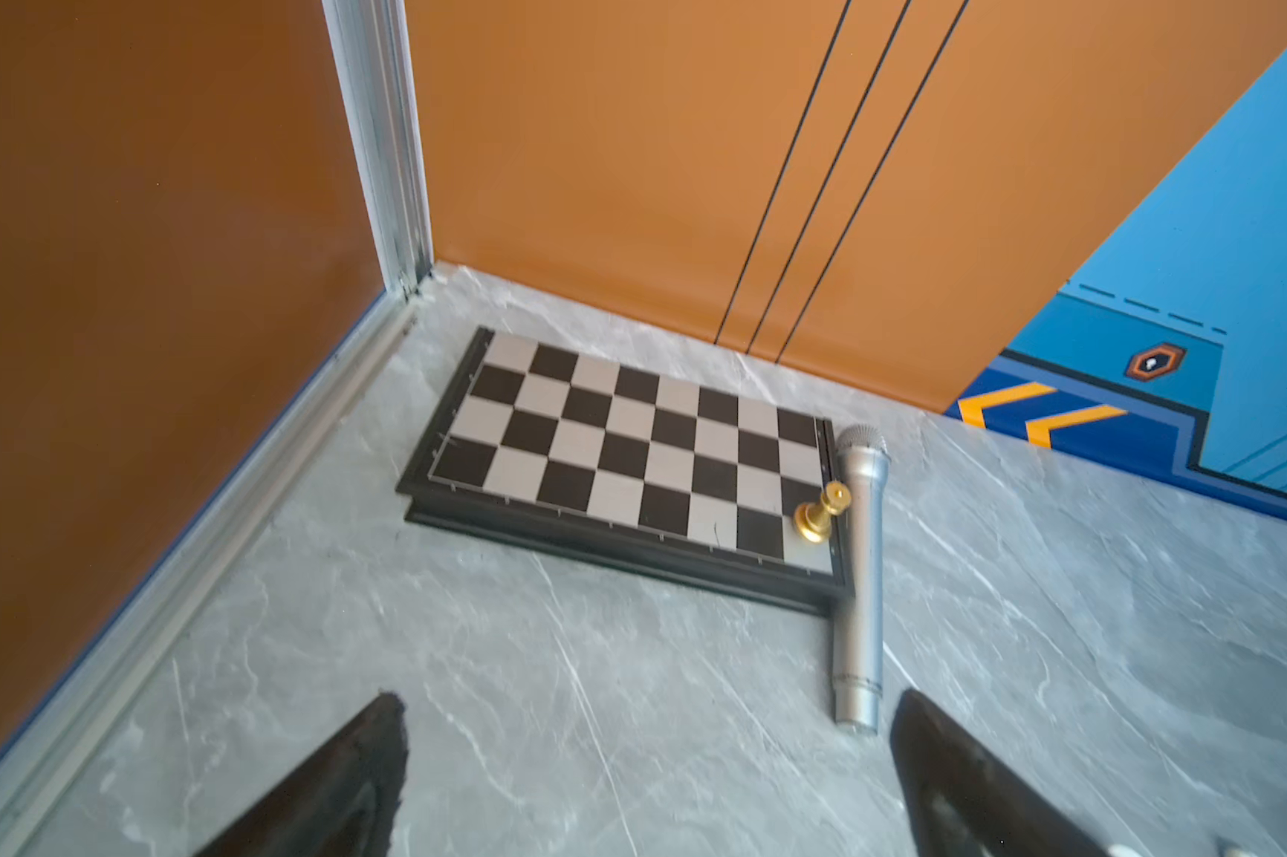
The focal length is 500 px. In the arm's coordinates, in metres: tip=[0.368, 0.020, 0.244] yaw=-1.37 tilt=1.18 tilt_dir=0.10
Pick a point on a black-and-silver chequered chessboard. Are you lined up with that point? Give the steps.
Black-and-silver chequered chessboard: pixel (605, 462)
Spot straight below the gripper: (548, 831)
Gap right in the picture ≈ 0.016 m
Gap up in the picture ≈ 0.202 m
Picture right, in the arm's axes = (cos(yaw), sin(yaw)) = (cos(-1.37), sin(-1.37)) = (0.199, -0.980)
Picture up, in the arm's axes = (-sin(yaw), cos(yaw)) = (0.980, 0.199)
Move = gap right · picture right + gap up · picture up = 0.016 · (0.199, -0.980) + 0.202 · (0.980, 0.199) = (0.201, 0.025) m
Goal = tip + move = (0.368, 0.020) + (0.201, 0.025) = (0.569, 0.045) m
Length of the move = √(0.201² + 0.025²) = 0.203 m
Lined up (within 0.02 m)? 0.203 ≥ 0.02, so no
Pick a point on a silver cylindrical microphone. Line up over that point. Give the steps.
Silver cylindrical microphone: pixel (863, 462)
Spot straight below the gripper: (548, 831)
Gap right in the picture ≈ 0.230 m
Gap up in the picture ≈ 0.229 m
Picture right, in the arm's axes = (cos(yaw), sin(yaw)) = (cos(-1.37), sin(-1.37)) = (0.199, -0.980)
Picture up, in the arm's axes = (-sin(yaw), cos(yaw)) = (0.980, 0.199)
Move = gap right · picture right + gap up · picture up = 0.230 · (0.199, -0.980) + 0.229 · (0.980, 0.199) = (0.270, -0.180) m
Goal = tip + move = (0.368, 0.020) + (0.270, -0.180) = (0.638, -0.160) m
Length of the move = √(0.270² + (-0.180)²) = 0.324 m
Lined up to begin with (within 0.02 m)? 0.324 ≥ 0.02, so no
